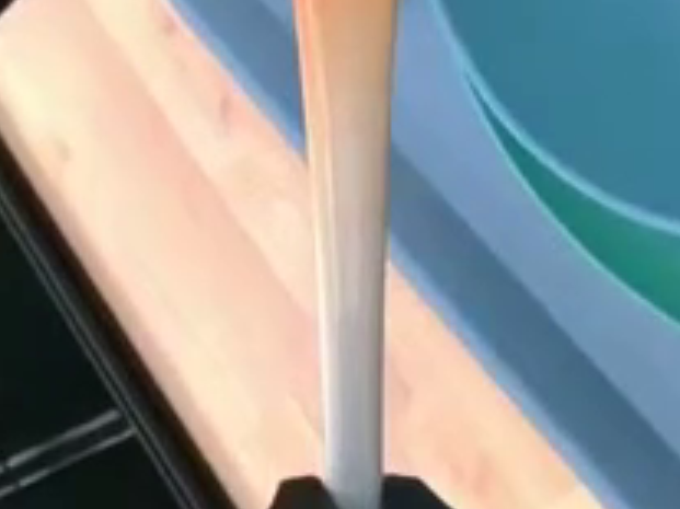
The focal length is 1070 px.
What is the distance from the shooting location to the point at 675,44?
24.8cm

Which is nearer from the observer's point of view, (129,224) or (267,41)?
(267,41)

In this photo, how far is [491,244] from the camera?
0.377 metres

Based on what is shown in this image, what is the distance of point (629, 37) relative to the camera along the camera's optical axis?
0.250m

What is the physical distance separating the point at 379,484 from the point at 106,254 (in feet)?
1.710

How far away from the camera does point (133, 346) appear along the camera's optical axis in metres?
0.615

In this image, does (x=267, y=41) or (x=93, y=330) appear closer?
(x=267, y=41)

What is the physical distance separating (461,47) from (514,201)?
4.95 inches

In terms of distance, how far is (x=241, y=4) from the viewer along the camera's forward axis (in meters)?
0.426

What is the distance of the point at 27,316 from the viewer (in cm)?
255.9

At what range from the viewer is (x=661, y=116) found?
0.774 feet

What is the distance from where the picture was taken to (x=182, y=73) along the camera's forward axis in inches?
19.26

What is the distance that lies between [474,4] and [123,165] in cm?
34.2

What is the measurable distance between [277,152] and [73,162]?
0.193 metres

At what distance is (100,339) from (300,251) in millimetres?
207

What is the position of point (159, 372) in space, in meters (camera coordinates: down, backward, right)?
(0.068, -0.598, -0.104)

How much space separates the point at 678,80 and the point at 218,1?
231mm

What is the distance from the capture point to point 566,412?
0.356m

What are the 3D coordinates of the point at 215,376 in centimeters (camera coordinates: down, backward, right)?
(6.4, -55.3, -6.7)

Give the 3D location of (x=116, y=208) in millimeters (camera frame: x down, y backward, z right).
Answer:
(-25, -577, -123)
